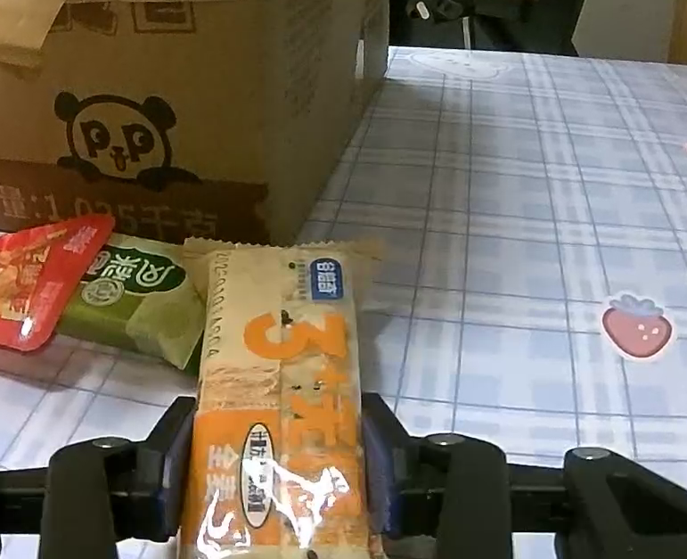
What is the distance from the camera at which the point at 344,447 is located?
0.393 ft

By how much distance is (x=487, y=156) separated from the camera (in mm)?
296

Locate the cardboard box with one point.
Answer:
(65, 17)

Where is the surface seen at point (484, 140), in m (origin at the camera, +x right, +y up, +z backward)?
(0.068, 0.066, -0.310)

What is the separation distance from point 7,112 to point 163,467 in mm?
171

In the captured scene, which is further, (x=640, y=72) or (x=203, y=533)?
(x=640, y=72)

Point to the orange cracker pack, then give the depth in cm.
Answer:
(278, 374), 13.2 cm

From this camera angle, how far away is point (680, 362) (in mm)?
187

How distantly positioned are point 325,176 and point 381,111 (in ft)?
0.282

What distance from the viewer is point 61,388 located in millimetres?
186

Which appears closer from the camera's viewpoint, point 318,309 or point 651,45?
point 318,309

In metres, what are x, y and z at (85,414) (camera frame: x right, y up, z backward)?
(-0.073, -0.039, -0.178)

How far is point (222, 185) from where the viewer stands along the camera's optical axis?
206mm

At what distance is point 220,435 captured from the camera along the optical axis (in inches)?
4.70

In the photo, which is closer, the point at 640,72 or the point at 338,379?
the point at 338,379

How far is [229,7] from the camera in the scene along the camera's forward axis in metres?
0.171

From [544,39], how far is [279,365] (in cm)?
95.1

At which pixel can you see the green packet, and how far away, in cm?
(135, 307), 19.1 cm

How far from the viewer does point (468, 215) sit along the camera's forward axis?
0.257 m

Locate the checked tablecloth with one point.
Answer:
(589, 242)

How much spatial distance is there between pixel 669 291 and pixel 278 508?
167mm
